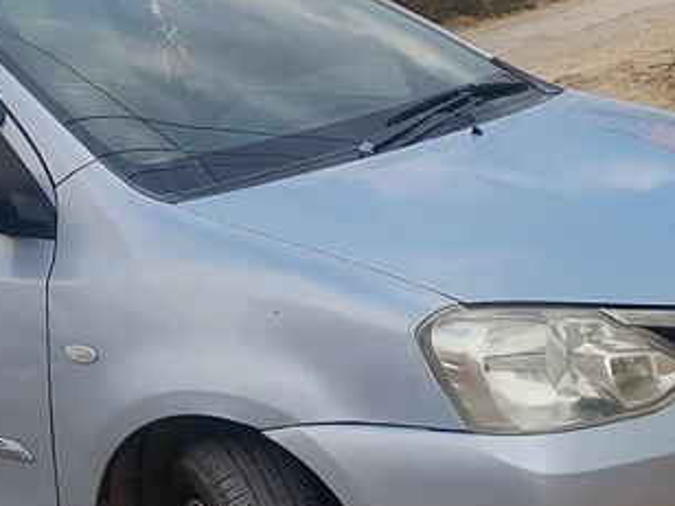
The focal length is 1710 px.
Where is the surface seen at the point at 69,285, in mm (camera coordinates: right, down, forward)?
(-534, 65, 3391)

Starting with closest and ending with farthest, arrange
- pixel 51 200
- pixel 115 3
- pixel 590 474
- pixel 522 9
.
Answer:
pixel 590 474 → pixel 51 200 → pixel 115 3 → pixel 522 9

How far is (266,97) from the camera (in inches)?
153

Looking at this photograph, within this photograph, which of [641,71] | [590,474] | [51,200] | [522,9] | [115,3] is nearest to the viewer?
[590,474]

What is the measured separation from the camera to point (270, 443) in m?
3.17

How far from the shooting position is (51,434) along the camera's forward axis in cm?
347

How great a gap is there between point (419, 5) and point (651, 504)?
18541 mm

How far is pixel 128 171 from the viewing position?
3495 mm

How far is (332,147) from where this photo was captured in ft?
12.1

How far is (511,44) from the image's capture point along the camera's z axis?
18.4 metres

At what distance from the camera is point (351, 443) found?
3.00m

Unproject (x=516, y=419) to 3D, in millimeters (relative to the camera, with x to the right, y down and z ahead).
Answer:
(305, 284, 2933)

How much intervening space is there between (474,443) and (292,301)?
43cm

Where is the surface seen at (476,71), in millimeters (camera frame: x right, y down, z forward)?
(360, -471, 4423)

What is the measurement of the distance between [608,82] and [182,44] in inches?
406

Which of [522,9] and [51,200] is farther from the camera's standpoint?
[522,9]

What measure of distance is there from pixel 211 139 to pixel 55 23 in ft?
1.84

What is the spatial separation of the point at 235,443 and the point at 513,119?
116 cm

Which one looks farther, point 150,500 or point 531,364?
point 150,500

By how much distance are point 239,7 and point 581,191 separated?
4.18ft

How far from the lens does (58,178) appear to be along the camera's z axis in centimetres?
349

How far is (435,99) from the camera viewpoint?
160 inches

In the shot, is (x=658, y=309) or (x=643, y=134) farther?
(x=643, y=134)
